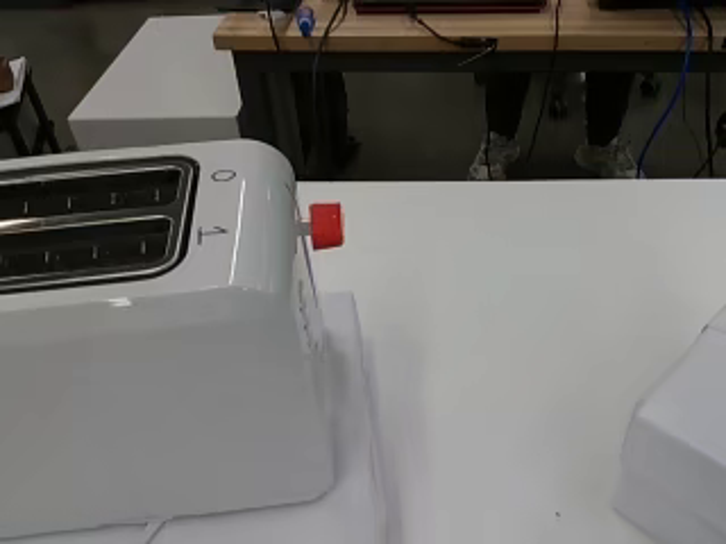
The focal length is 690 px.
> What is the distance between the camera and pixel 502,343 (centimetres)? No need to be exact.
The depth is 58 centimeters.
> What is the distance between the camera and pixel 391,461 (centimetres)? No need to be exact.
The depth is 51 centimeters.
> What is the distance between the camera and pixel 545,359 (centimetres)? No need to be exact.
The depth is 57 centimeters.
> What is the distance between the camera and pixel 461,282 (centimetres)? No need to be exact.
The depth is 64 centimeters.
> What is the distance between the camera and pixel 559,454 (centimetres)? No need to be exact.
The depth is 50 centimeters.
